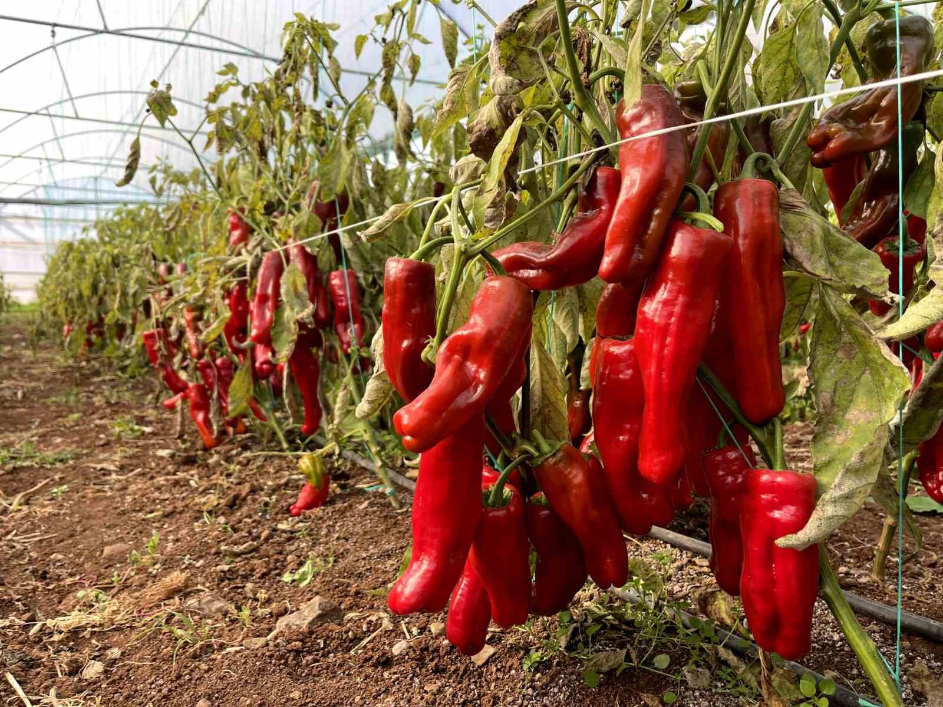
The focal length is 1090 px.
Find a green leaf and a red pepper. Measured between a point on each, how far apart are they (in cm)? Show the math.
Green leaf: at (847, 413), depth ≈ 61.2 cm
Red pepper: at (674, 342), depth ≈ 58.6 cm
Gap across the image ≈ 10.9 cm
Depth gap = 61.2 − 58.6 = 2.6 cm
Total distance = √(gap across the image² + depth gap²) = √(10.9² + 2.6²) = 11.2 cm
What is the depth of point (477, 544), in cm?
68.4
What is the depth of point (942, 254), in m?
0.60
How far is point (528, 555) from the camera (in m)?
0.69
